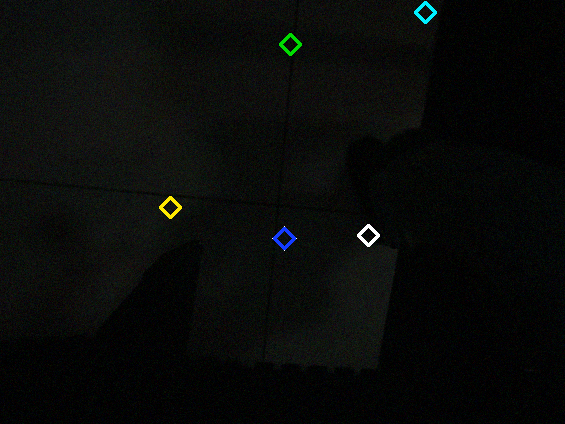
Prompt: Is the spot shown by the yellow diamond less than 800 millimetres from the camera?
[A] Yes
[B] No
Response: [A] Yes

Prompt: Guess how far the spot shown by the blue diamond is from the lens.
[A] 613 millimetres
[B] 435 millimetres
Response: [A] 613 millimetres

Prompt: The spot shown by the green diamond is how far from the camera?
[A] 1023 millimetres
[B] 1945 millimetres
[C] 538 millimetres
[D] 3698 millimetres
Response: [C] 538 millimetres

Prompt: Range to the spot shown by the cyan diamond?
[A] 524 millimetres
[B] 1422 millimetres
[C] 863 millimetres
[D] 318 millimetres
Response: [A] 524 millimetres

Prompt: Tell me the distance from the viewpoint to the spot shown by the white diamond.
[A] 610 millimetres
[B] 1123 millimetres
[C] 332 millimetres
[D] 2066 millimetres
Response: [A] 610 millimetres

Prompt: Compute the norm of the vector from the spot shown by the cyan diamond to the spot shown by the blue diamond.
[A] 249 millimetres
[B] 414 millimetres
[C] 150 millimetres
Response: [B] 414 millimetres

